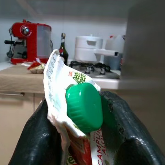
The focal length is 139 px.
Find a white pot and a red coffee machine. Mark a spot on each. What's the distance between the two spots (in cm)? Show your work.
White pot: at (90, 46), depth: about 88.2 cm
Red coffee machine: at (29, 41), depth: about 89.9 cm
Offset in the image plane: about 39.7 cm
Depth offset = 89.9 - 88.2 = 1.7 cm
Distance = sqrt(offset in the image plane^2 + depth offset^2) = sqrt(39.7^2 + 1.7^2) = 39.7 cm
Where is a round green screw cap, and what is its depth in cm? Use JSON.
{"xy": [80, 110], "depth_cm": 7.0}
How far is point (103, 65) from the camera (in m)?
0.88
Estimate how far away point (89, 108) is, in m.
0.07
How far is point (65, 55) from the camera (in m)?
1.02
